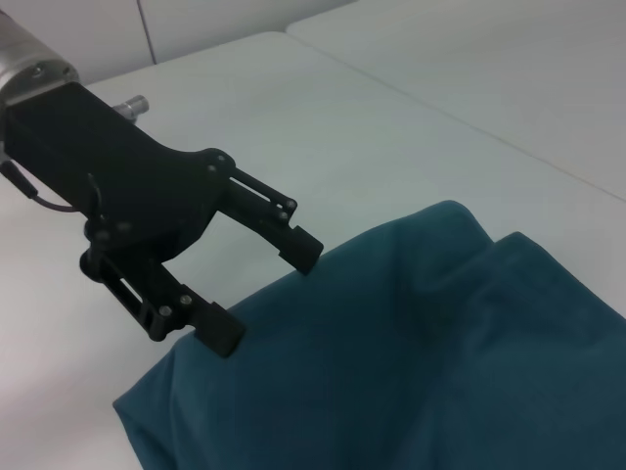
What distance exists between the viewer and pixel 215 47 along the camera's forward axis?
31.86 inches

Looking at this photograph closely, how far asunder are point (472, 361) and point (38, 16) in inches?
24.87

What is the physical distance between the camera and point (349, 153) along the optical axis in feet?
1.824

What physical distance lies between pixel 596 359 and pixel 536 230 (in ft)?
0.407

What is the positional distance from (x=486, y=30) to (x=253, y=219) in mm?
561

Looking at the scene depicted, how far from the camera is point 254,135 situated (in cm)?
60.1

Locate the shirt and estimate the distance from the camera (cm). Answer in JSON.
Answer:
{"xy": [420, 343], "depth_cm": 36.4}

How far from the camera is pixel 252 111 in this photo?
64.6cm

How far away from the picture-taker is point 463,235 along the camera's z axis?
43.6 centimetres

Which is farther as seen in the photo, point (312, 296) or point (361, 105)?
point (361, 105)

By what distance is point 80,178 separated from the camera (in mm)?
264

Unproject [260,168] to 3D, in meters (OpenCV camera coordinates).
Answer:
(-0.053, -0.064, 0.549)

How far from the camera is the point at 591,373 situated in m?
0.334

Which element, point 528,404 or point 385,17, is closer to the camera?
point 528,404

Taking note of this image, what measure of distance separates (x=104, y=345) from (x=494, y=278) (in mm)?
263

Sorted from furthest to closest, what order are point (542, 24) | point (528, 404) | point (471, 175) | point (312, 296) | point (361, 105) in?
1. point (542, 24)
2. point (361, 105)
3. point (471, 175)
4. point (312, 296)
5. point (528, 404)

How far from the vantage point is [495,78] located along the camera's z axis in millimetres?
648

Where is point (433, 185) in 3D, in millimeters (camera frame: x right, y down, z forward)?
(97, -44, 498)
